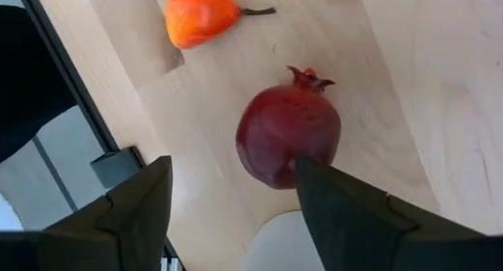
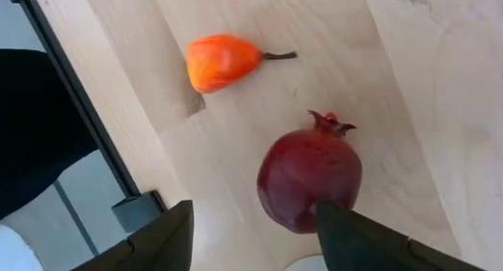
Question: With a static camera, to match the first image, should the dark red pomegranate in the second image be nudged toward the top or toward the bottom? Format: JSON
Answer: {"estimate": "toward the top"}

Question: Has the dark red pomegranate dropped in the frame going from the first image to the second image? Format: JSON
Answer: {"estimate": "yes"}

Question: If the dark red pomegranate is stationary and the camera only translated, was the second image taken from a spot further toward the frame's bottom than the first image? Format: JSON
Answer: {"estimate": "no"}

